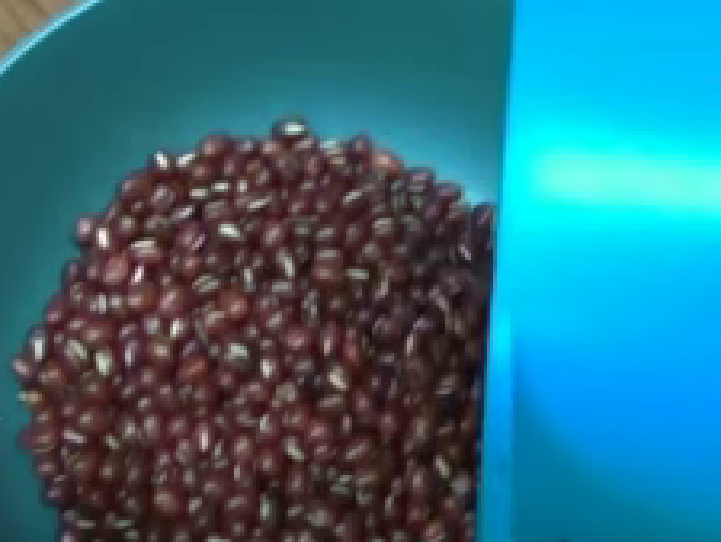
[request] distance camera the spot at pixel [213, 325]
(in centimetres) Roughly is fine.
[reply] 23
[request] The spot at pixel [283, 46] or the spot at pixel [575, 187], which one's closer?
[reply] spot at pixel [575, 187]
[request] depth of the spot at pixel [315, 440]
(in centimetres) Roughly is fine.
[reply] 23
